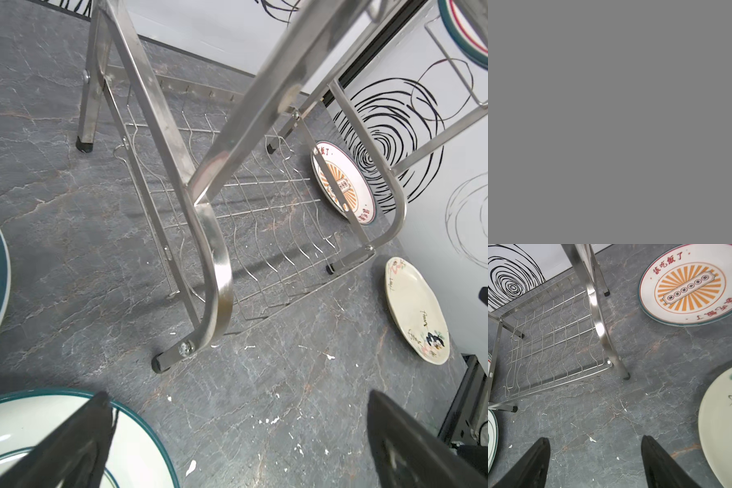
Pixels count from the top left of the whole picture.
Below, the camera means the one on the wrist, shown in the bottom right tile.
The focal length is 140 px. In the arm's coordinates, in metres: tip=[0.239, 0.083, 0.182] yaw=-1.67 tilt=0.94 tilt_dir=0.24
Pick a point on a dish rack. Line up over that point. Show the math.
Dish rack: pixel (599, 328)
Where the gripper would land: (634, 432)
Error right in the picture ≈ -0.006 m
Error up in the picture ≈ 0.114 m
Picture right, in the arm's axes = (cos(yaw), sin(yaw)) = (cos(-1.67), sin(-1.67)) = (-0.099, -0.995)
Picture up, in the arm's axes = (-sin(yaw), cos(yaw)) = (0.995, -0.099)
Move = error right × picture right + error up × picture up = -0.006 × (-0.099, -0.995) + 0.114 × (0.995, -0.099) = (0.114, -0.005) m
Goal = tip + move = (0.239, 0.083) + (0.114, -0.005) = (0.353, 0.078) m
Length of the move = √(0.114² + (-0.005)²) = 0.114 m
Lined up before moving (within 0.02 m)? 0.114 ≥ 0.02, so no
